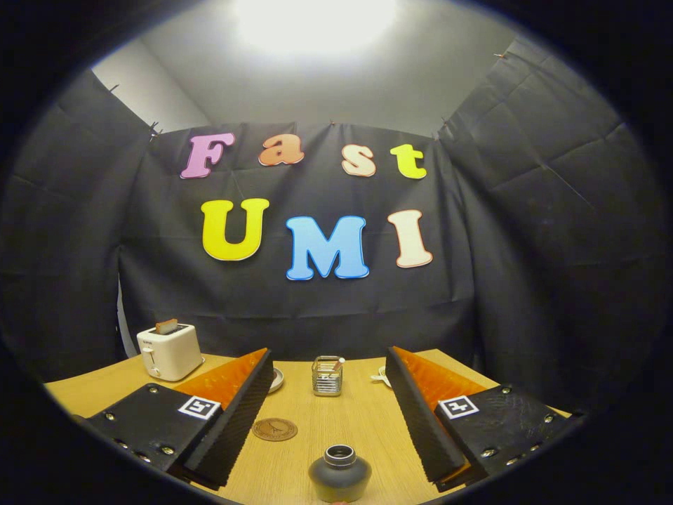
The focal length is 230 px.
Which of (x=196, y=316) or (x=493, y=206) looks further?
(x=196, y=316)

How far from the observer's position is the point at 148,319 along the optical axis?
0.821 m

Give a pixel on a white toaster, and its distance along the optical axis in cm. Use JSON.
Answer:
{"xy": [169, 352], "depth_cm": 45.9}

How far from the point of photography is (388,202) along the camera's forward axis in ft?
3.152

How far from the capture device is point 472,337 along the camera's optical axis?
76.7 centimetres

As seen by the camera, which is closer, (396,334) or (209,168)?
(396,334)

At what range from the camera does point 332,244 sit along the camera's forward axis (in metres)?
0.914

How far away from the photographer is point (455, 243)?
33.70 inches

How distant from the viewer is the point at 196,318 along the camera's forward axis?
84.1 cm

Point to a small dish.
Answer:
(276, 380)

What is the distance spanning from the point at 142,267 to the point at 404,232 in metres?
1.292

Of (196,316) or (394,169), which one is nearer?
(196,316)

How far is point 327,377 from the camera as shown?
48.1 centimetres

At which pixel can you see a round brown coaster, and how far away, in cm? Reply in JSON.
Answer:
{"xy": [275, 430], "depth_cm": 29.8}

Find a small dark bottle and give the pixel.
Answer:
(339, 473)

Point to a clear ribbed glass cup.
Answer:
[327,376]

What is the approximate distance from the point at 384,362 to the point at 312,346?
0.309m

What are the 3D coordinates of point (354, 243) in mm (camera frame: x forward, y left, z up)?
(913, -73, 42)

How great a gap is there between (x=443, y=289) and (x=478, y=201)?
442 mm

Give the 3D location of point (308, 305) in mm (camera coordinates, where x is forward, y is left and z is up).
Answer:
(863, 108, -233)

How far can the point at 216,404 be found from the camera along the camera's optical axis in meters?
0.062

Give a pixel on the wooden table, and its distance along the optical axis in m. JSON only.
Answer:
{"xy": [315, 421], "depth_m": 0.348}

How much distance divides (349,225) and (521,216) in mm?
669
